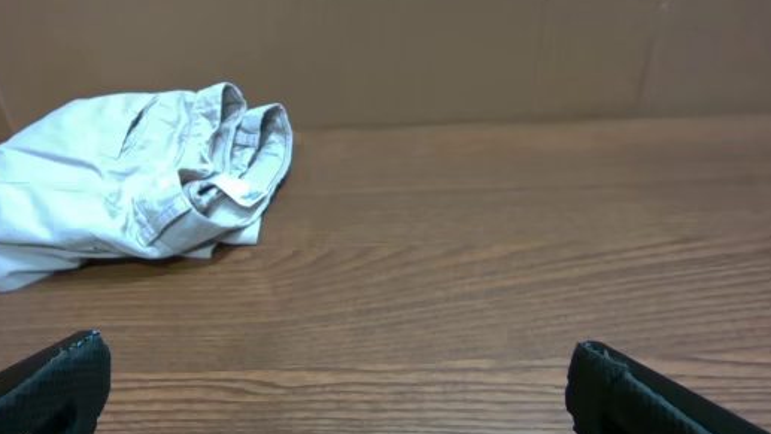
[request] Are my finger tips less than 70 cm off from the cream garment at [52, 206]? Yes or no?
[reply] Yes
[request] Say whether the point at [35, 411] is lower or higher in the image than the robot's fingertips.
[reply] Lower
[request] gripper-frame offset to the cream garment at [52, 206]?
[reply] 22.0 cm left, 10.2 cm down, 25.2 cm forward
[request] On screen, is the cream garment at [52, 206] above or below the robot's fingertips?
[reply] Above
